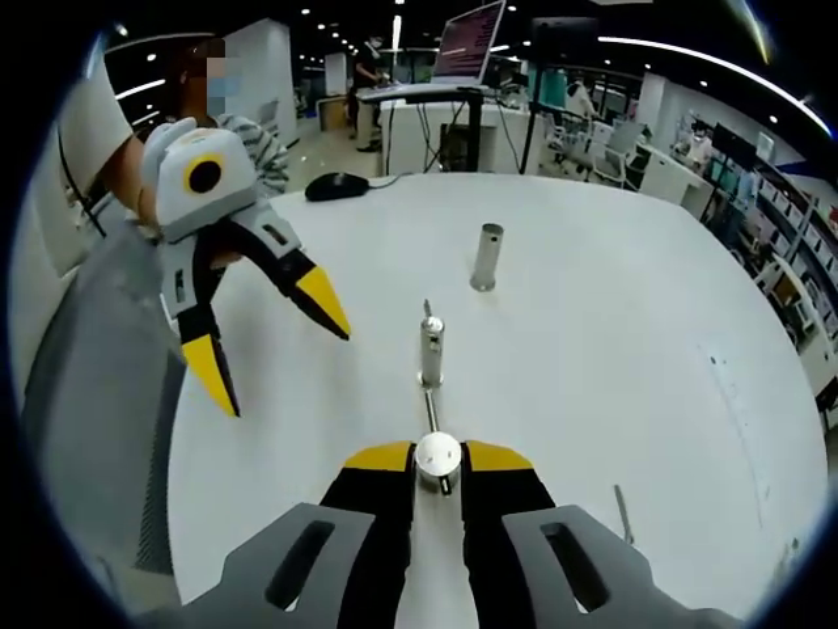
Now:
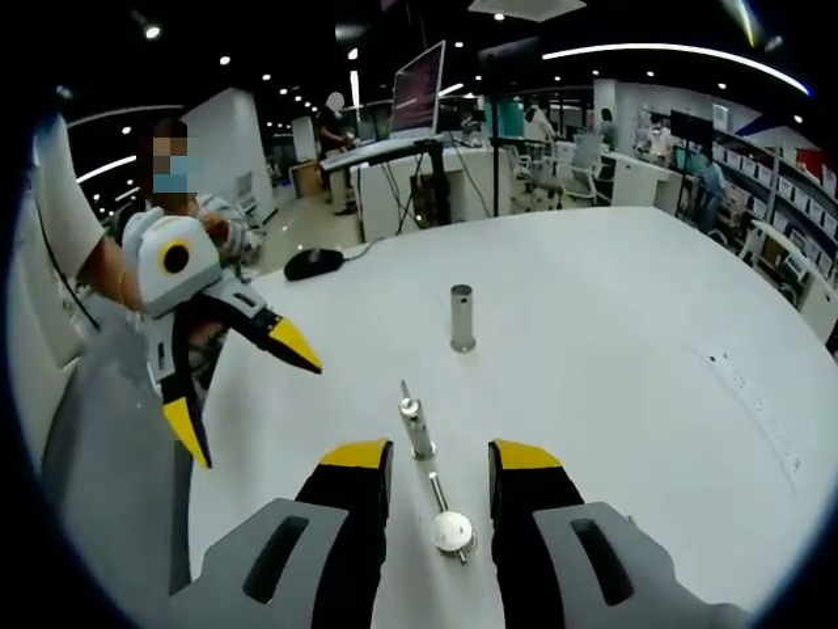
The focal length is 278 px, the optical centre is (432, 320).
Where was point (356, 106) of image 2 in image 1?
[395, 50]
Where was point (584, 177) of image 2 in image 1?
[616, 161]
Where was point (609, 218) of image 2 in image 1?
[637, 203]
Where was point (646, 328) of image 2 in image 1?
[657, 311]
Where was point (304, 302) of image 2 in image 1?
[325, 224]
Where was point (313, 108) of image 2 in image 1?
[350, 45]
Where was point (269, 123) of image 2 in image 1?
[301, 56]
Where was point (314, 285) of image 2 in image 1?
[337, 207]
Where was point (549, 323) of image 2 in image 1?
[567, 282]
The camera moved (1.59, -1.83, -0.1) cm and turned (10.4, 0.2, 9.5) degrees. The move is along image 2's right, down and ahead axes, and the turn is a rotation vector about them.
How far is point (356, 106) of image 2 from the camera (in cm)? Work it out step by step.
Same point in image 1: (395, 50)
Lens distortion: too large to triangulate
Estimated depth: about 400.9 cm
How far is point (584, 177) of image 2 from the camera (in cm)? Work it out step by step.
Same point in image 1: (616, 161)
Lens distortion: too large to triangulate
Estimated depth: about 194.7 cm
